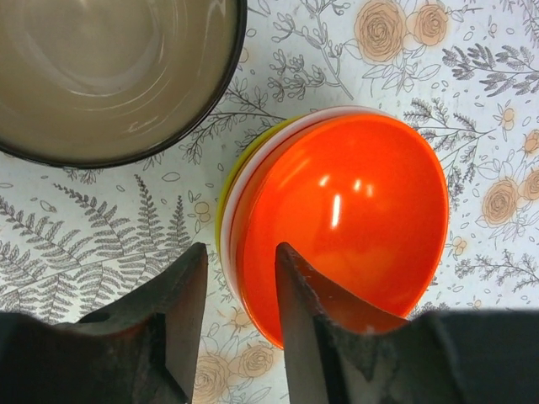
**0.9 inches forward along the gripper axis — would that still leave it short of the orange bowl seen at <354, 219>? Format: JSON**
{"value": true}

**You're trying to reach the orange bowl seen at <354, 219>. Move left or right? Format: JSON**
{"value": "right"}

